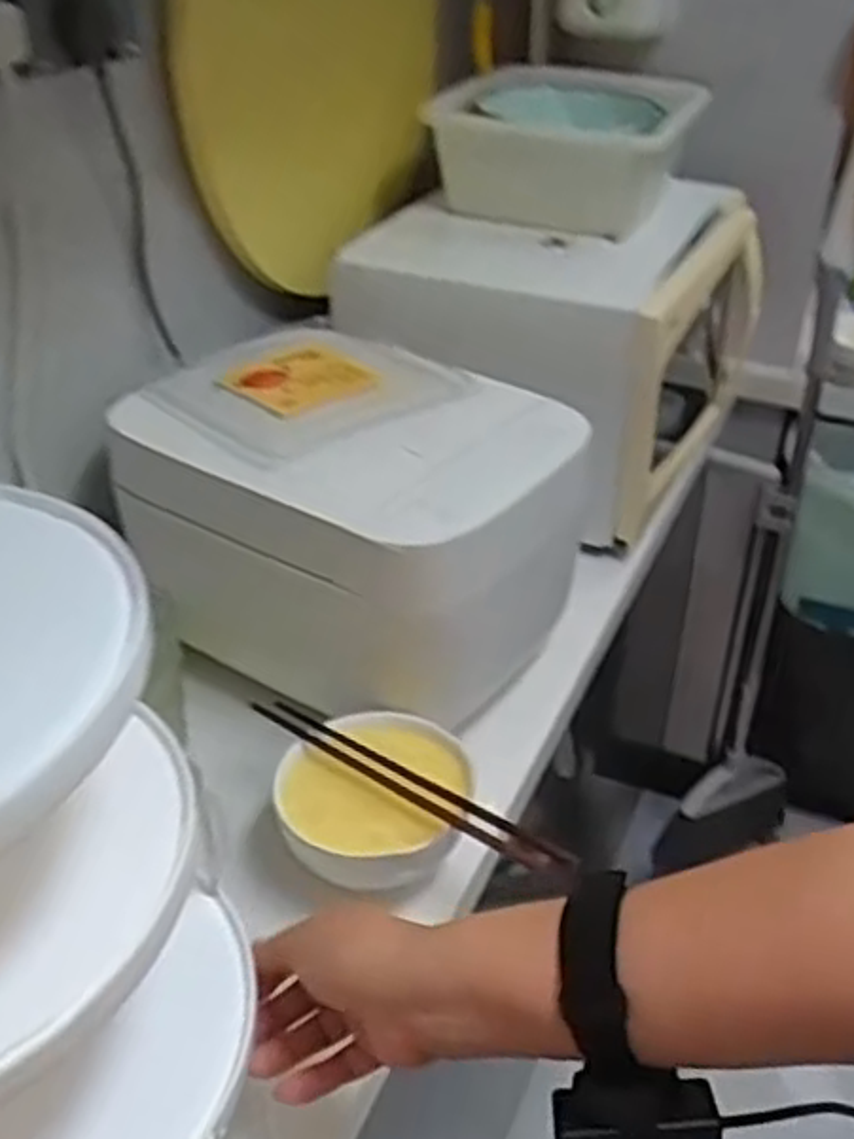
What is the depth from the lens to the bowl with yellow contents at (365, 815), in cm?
71.8
